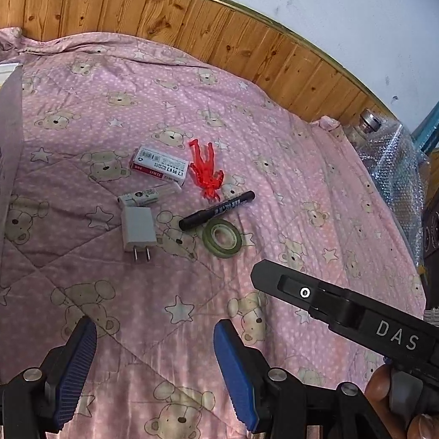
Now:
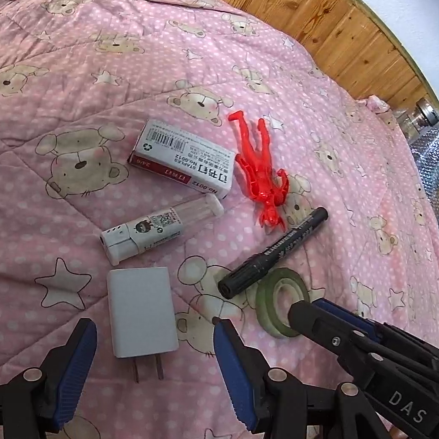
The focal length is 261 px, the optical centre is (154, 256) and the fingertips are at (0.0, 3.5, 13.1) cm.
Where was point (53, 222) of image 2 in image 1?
[93, 193]
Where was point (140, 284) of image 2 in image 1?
[137, 213]
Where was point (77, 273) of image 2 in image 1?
[106, 213]
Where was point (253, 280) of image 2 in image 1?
[198, 222]
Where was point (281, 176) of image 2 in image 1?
[219, 174]
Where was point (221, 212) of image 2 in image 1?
[180, 191]
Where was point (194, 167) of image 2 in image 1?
[164, 168]
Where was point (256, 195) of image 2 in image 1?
[201, 183]
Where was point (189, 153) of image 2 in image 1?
[162, 161]
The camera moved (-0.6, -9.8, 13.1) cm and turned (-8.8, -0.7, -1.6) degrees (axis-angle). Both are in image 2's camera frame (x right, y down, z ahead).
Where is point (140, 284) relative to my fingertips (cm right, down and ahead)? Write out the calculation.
Match in image 1: (137, 213)
Lens distortion: small
Without the rotation = (137, 213) rotated by (8.8, 0.7, 1.6) degrees = (141, 170)
Parallax in y = 170 − 284 = -114 px
Pixels from centre = 170 − 256 = -86 px
Depth = (focal length × move down − pixels from centre × move ahead) / parallax = (261 × (-9.8) − (-86) × 13.1) / (-114) = (-2557.8 − (-1126.6)) / (-114) = -1431.2 / (-114) = 12.6 cm
Right of the camera = (x − centre x) × depth / focal length = (140 − 154) × 12.6 / 261 = -0.7 cm
Down from the camera = (y − centre y) × depth / focal length = (284 − 256) × 12.6 / 261 = 1.4 cm
Offset = (right, down, depth) − fingertips = (-0.7, 1.4, 12.6) − (0.0, 3.5, 13.1) = (-0.7, -2.1, -0.5) cm
Between the fingers? no
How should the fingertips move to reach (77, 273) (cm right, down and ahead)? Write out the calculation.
Match in image 1: (106, 213)
Lens distortion: small
Without the rotation = (106, 213) rotated by (8.8, 0.7, 1.6) degrees = (109, 169)
Parallax in y = 169 − 273 = -104 px
Pixels from centre = 169 − 256 = -87 px
Depth = (focal length × move down − pixels from centre × move ahead) / parallax = (261 × (-9.8) − (-87) × 13.1) / (-104) = (-2557.8 − (-1139.7)) / (-104) = -1418.1 / (-104) = 13.6 cm
Right of the camera ≈ -4.2 cm
Down from the camera ≈ 0.9 cm
Offset = (right, down, depth) − fingertips = (-4.2, 0.9, 13.6) − (0.0, 3.5, 13.1) = (-4.2, -2.6, 0.5) cm
Between the fingers? no
